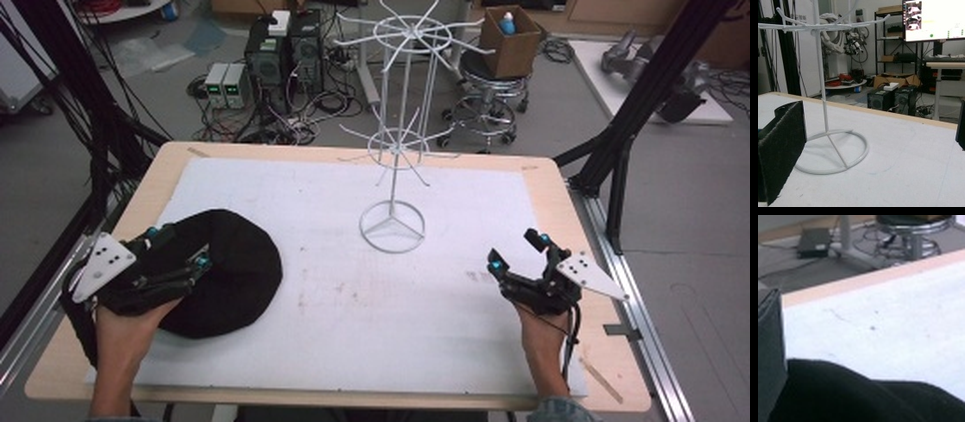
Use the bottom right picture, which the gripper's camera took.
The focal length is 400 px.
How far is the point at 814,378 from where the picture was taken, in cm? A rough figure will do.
19 cm.
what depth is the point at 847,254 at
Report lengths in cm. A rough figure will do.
222 cm.
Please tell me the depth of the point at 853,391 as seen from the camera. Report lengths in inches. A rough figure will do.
7 in.
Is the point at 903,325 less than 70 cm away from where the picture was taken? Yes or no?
Yes.
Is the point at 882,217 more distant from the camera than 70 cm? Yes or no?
Yes.
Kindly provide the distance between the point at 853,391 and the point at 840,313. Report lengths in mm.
269 mm.
